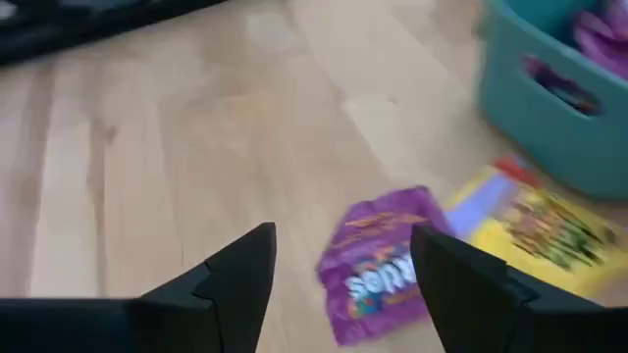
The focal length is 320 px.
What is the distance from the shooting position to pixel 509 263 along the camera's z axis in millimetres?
161

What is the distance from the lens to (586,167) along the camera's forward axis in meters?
0.168

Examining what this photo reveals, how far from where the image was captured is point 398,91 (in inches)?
9.91

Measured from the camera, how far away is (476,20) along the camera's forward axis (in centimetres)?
28.8

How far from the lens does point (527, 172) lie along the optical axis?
19.7 centimetres

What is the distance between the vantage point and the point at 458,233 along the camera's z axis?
175 mm

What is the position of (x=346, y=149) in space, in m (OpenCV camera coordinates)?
(0.023, -0.021, 0.227)

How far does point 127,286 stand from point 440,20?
330 mm

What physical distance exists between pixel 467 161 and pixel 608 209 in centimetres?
7.9

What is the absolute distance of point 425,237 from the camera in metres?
0.095

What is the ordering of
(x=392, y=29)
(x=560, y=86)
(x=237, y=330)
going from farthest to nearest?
1. (x=392, y=29)
2. (x=560, y=86)
3. (x=237, y=330)

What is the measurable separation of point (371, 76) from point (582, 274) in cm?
19.1

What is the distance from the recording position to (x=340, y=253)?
17.9 cm

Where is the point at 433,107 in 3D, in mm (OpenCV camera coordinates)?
(89, -53, 239)

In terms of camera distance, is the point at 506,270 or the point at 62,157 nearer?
the point at 506,270

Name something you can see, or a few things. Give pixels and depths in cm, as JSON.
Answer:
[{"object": "purple packet", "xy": [382, 264], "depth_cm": 17.0}, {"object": "adjacent yellow packet", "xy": [535, 233], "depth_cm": 16.7}]

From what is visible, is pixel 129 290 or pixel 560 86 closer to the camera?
pixel 560 86

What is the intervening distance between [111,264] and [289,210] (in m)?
0.117
